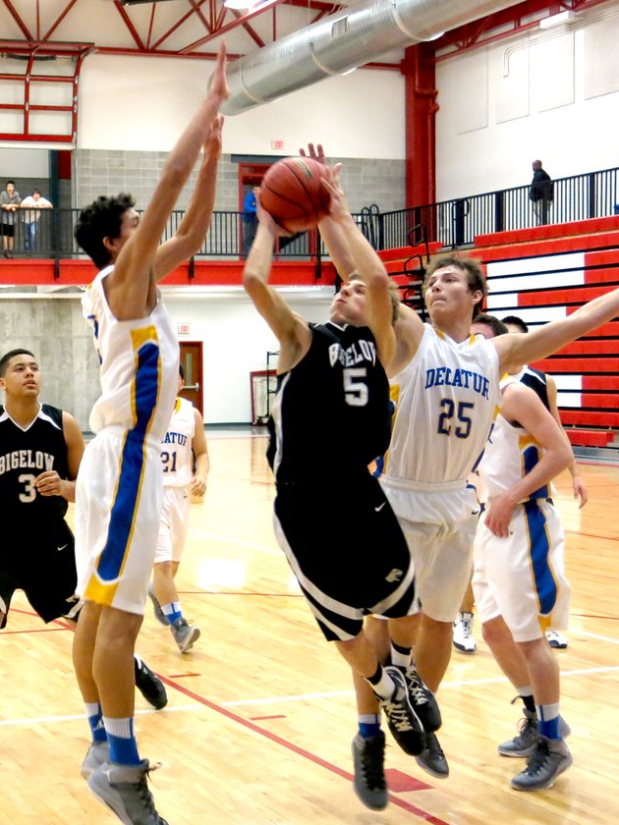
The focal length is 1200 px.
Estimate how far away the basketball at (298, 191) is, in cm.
391.4
